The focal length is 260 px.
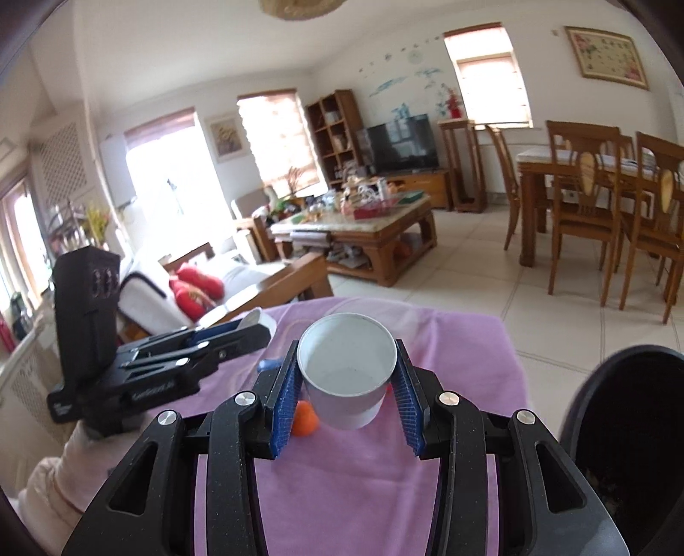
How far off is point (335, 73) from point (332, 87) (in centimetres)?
26.2

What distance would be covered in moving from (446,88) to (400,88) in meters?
0.699

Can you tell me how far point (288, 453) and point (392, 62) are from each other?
426.6cm

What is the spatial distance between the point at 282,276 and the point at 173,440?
1031mm

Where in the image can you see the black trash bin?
(620,449)

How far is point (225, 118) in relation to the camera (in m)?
3.053

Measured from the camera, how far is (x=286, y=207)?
3.313m

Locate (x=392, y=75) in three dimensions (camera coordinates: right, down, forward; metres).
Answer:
(0.725, -2.940, 2.961)

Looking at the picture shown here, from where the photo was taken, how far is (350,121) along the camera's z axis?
3598 millimetres

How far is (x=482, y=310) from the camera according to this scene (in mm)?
1394

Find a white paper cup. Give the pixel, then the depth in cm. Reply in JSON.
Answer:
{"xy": [347, 370], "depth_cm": 11.5}

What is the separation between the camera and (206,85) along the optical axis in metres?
2.716

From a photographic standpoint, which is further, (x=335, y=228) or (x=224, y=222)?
(x=224, y=222)

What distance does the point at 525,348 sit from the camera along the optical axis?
3.443 feet

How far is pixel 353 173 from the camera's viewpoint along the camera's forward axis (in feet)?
12.967

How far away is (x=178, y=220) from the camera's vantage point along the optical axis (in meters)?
2.861

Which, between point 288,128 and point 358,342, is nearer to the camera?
point 358,342

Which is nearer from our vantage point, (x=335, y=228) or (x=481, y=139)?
(x=335, y=228)

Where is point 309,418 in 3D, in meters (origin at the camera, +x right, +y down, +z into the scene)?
(-0.034, 0.144, 0.244)
